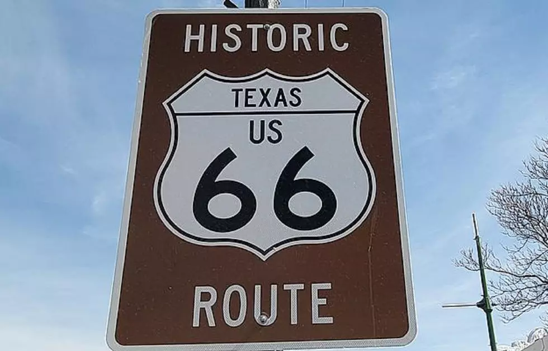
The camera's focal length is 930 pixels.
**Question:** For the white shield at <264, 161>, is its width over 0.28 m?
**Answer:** Yes.

